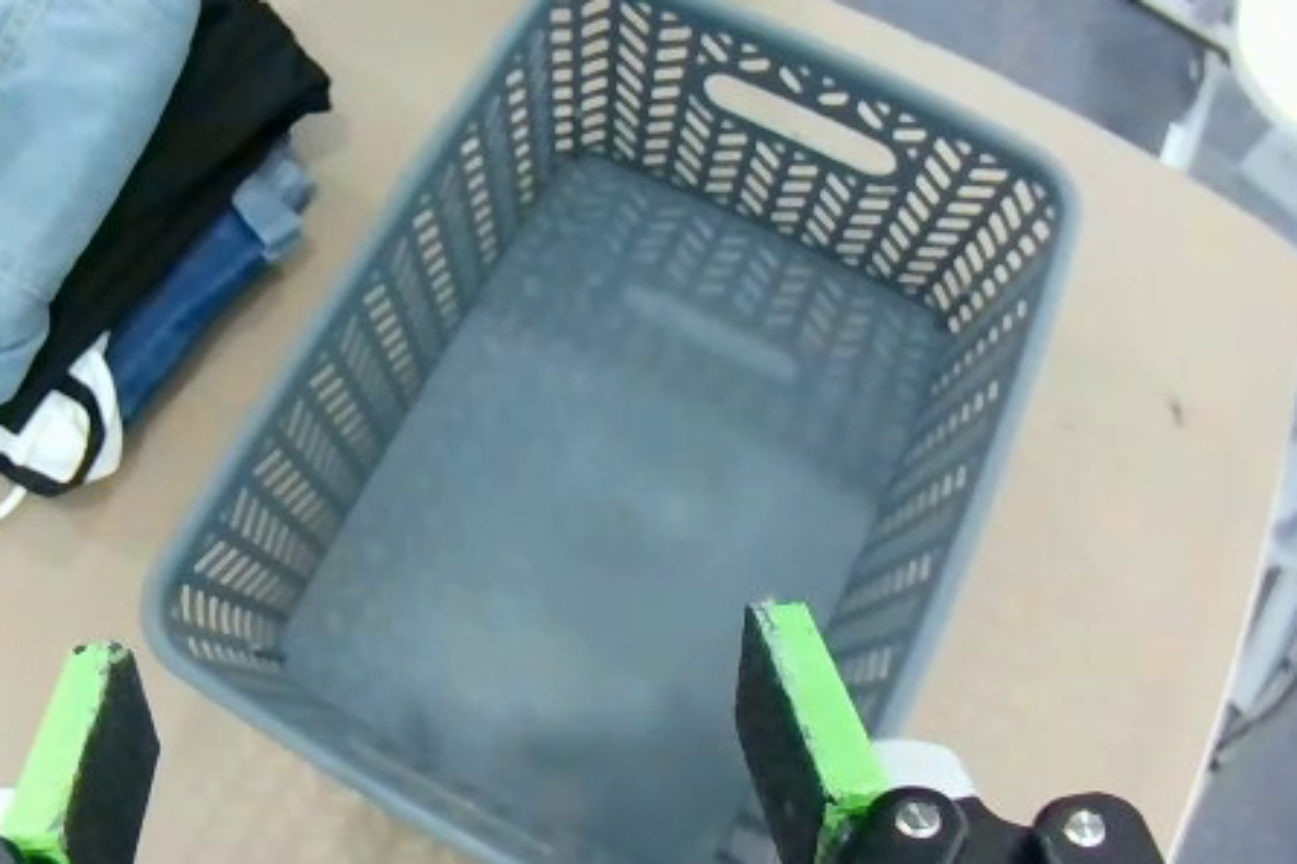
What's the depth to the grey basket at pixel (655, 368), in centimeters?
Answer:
46.1 cm.
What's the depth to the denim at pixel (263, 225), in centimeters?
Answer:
46.0 cm.
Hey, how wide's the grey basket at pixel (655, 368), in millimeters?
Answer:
221 mm.
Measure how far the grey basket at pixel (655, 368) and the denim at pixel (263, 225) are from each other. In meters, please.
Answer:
0.185 m.
